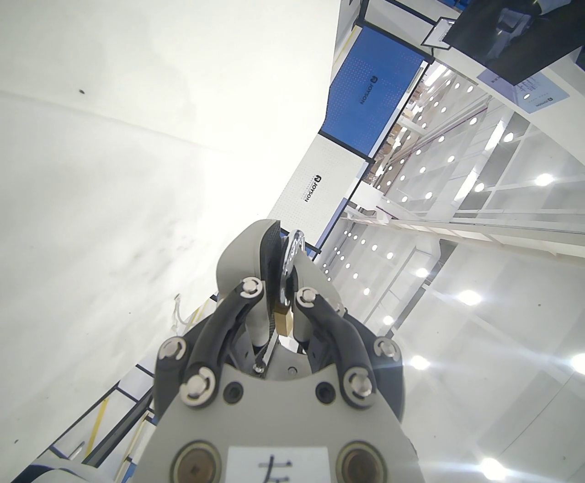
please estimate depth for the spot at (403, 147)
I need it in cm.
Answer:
approximately 925.8 centimeters
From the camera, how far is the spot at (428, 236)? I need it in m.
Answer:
approximately 7.804 meters
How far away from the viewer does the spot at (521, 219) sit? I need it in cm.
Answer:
approximately 547.3 centimeters
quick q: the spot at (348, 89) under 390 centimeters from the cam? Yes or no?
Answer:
yes
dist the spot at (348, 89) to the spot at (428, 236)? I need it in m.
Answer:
approximately 6.720 meters
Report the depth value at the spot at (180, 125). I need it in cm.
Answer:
approximately 13.5 centimeters
